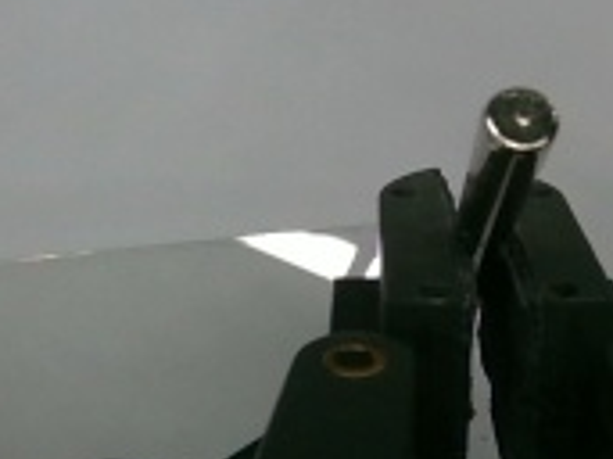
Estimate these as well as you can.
Estimate the distance that separates the spot at pixel 145,317 and the metal pin at 518,123. Roughly is fine.
Around 98 mm
What is the depth value of the metal pin at 518,123? Roughly is fine.
Around 74 mm
What's the range from the camera to the spot at pixel 478,91? Roughly is fine.
Around 172 mm
Are the camera and the spot at pixel 138,77 separated by more than 220 mm?
Nope
Distance from the spot at pixel 478,91 to the spot at pixel 224,55? Roughly is fine.
Around 58 mm
please estimate depth for the spot at pixel 604,116
Roughly is fine.
Around 168 mm
Could you estimate how far the spot at pixel 224,55 is from the camera? Roughly is fine.
Around 177 mm
Depth reading at the spot at pixel 145,317? Roughly is fine.
Around 153 mm
